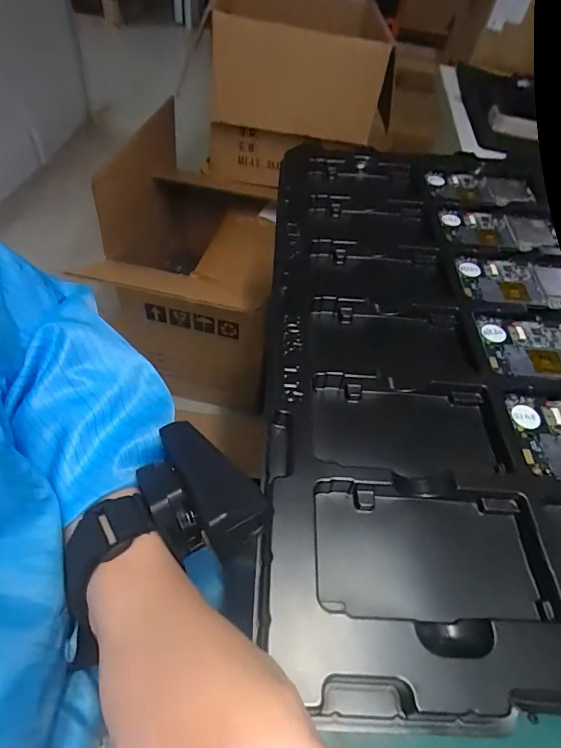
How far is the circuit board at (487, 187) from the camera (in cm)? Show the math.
Edges: (427, 186), (532, 192)
True span ≈ 12.7 cm
Apparent span = sqrt((532 - 427)^2 + (192 - 186)^2) = 105 px
Focal length ≈ 430 px
Depth = focal length * true span / apparent span = 430 * 12.7 / 105 = 52.0 cm
